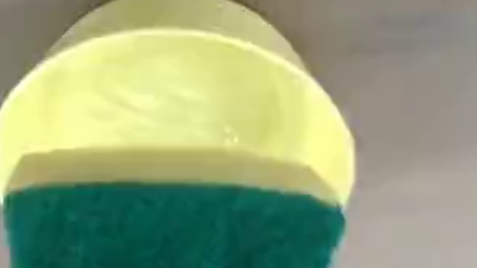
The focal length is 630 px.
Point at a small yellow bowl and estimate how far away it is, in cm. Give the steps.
Location: (170, 84)
Edge pixels: (9, 94), (329, 97)
Span in the image = √((329 − 9)² + (97 − 94)²) = 320 px
Physical span ≈ 9.3 cm
Distance from the camera = focal length × physical span ÷ span in the image = 630 × 9.3 ÷ 320 = 18.3 cm
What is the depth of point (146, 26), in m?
0.171
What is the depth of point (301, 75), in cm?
17.9
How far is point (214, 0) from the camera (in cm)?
20.0
